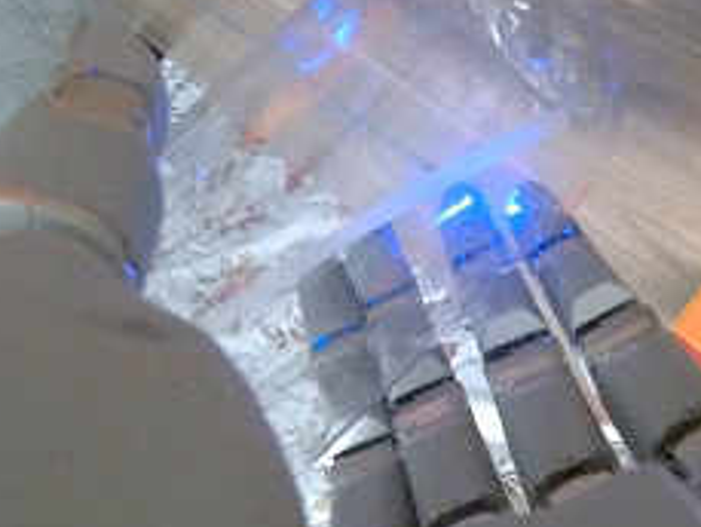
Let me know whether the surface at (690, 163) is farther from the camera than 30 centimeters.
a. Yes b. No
b
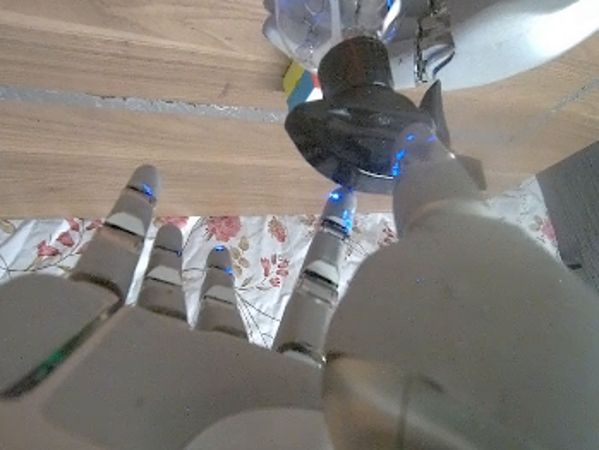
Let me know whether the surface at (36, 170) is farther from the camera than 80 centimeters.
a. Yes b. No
b
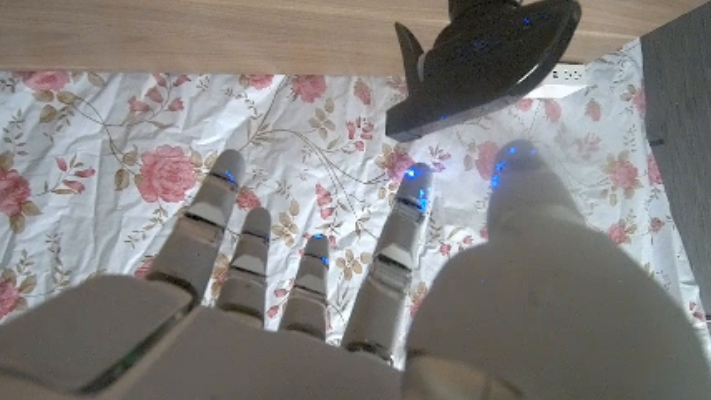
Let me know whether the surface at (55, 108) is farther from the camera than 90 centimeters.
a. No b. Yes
a
